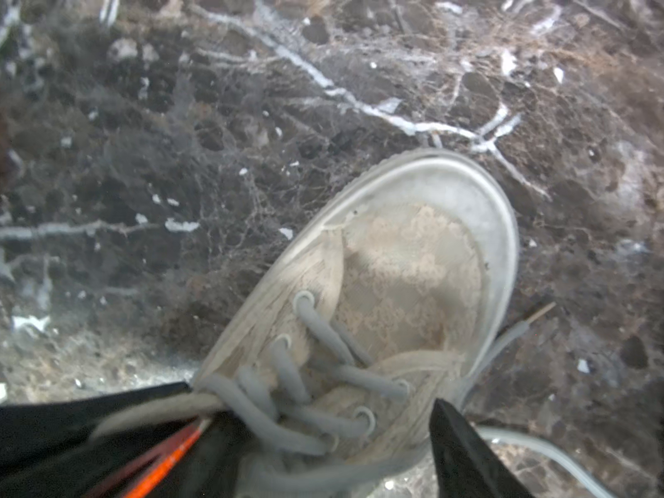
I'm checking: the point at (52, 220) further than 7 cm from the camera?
Yes
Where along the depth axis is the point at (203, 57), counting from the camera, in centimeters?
16.6 cm
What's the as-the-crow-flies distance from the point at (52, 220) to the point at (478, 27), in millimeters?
266 mm
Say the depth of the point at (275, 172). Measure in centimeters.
16.0 cm
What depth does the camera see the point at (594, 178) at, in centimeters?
16.2 cm
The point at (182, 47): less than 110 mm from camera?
No
